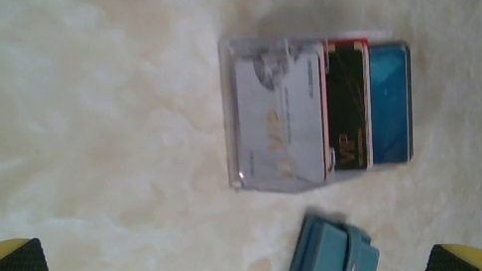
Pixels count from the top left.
which direction does the pale silver card at [278, 116] need to be dragged to reach the blue card at [390, 103], right or left?
Options: left | right
right
Does the dark card at [348, 110] lie to the left of the claw here?
Options: Yes | No
No
